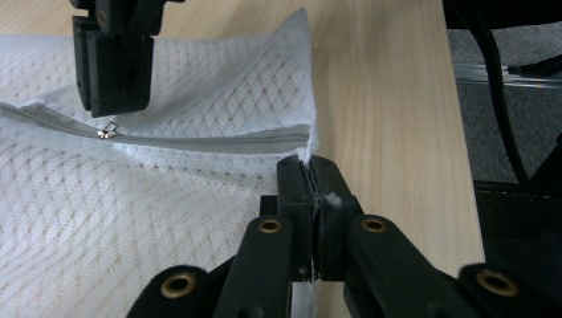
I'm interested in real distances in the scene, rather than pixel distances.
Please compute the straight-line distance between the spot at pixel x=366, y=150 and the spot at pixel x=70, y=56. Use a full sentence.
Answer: The distance separating the spot at pixel x=366, y=150 and the spot at pixel x=70, y=56 is roughly 196 millimetres.
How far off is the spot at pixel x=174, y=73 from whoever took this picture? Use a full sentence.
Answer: The z-distance from the camera to the spot at pixel x=174, y=73 is 171 millimetres.
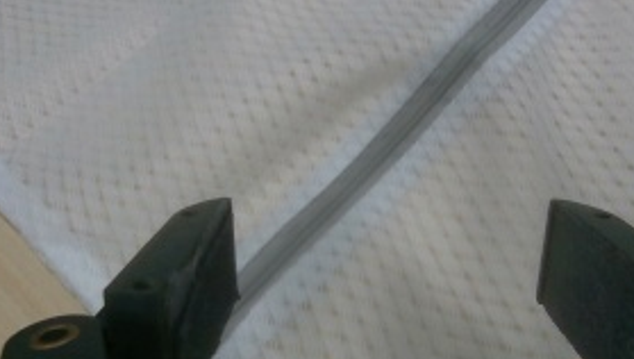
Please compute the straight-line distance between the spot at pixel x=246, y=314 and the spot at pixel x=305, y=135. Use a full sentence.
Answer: The distance separating the spot at pixel x=246, y=314 and the spot at pixel x=305, y=135 is roughly 65 millimetres.
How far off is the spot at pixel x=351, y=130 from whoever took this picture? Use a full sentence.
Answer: The z-distance from the camera to the spot at pixel x=351, y=130 is 174 millimetres.
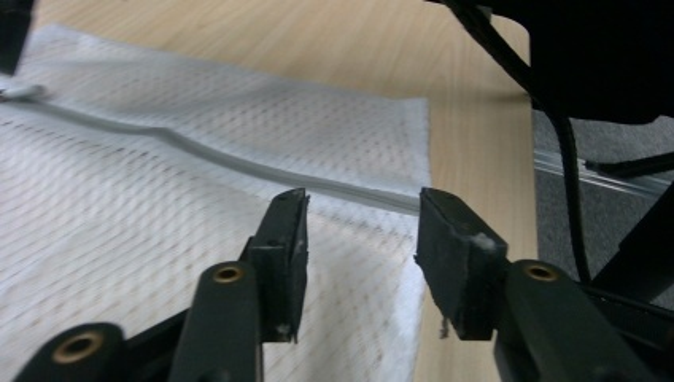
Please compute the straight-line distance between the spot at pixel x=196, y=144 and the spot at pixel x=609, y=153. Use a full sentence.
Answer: The distance separating the spot at pixel x=196, y=144 and the spot at pixel x=609, y=153 is roughly 1414 millimetres.
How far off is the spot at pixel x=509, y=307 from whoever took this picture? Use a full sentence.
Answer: The z-distance from the camera to the spot at pixel x=509, y=307 is 66 millimetres.
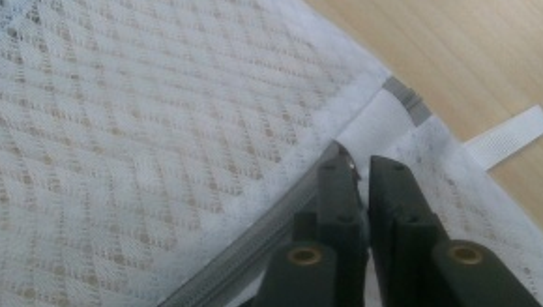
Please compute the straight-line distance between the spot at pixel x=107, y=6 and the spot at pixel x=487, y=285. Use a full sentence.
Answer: The distance separating the spot at pixel x=107, y=6 and the spot at pixel x=487, y=285 is roughly 128 millimetres.
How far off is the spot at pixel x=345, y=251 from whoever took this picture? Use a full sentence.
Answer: The z-distance from the camera to the spot at pixel x=345, y=251 is 74 millimetres.
